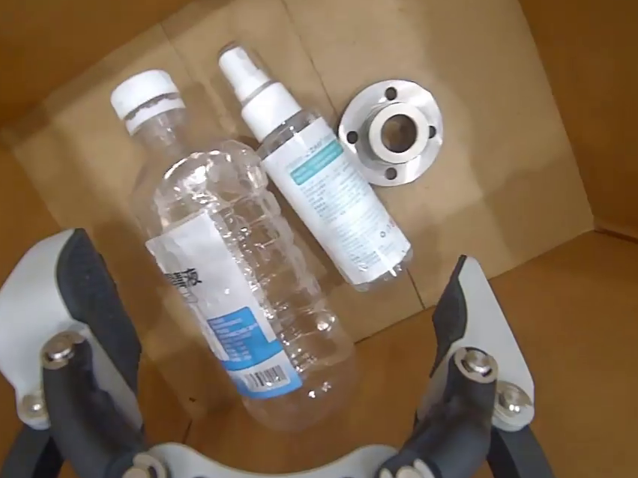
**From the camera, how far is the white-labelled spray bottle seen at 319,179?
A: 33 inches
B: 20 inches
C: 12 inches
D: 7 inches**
D

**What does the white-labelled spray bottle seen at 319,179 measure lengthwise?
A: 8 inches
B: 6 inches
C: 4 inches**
B

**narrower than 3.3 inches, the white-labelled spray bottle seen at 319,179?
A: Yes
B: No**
A

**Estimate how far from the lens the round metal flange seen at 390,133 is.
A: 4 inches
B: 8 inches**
B

